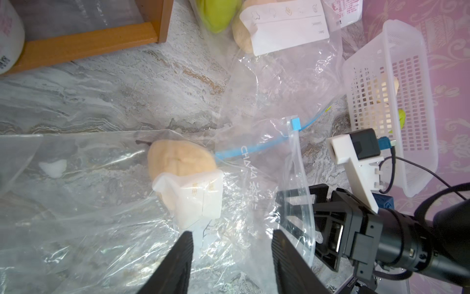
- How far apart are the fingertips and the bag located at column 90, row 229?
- 191 millimetres
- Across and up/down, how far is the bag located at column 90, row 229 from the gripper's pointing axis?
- 162 millimetres to the left, 77 millimetres down
